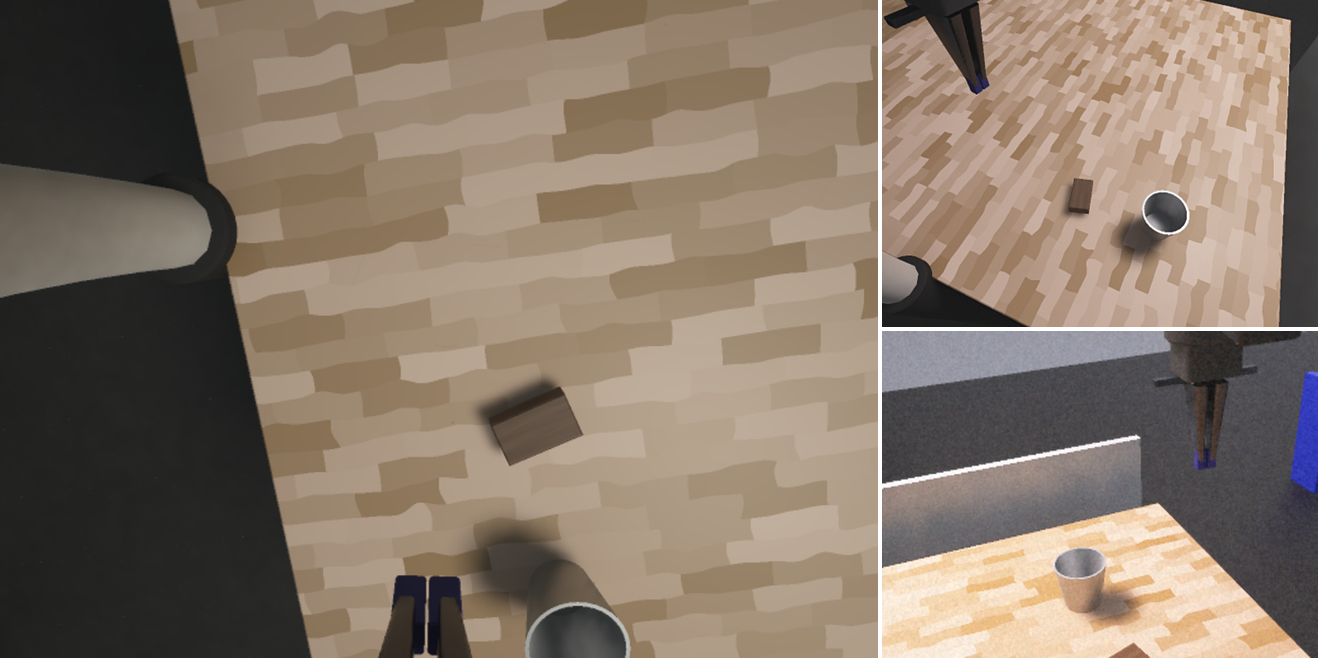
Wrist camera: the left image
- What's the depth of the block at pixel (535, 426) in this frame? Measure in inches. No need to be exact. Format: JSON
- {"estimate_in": 18}
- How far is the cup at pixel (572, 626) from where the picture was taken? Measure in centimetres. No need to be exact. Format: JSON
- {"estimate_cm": 48}
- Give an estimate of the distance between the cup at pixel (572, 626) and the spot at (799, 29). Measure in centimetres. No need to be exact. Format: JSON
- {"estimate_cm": 52}
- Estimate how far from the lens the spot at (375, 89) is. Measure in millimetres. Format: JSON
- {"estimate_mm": 429}
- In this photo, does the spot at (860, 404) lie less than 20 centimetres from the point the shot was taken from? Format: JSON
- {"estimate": false}
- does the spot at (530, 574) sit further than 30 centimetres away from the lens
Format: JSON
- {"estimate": true}
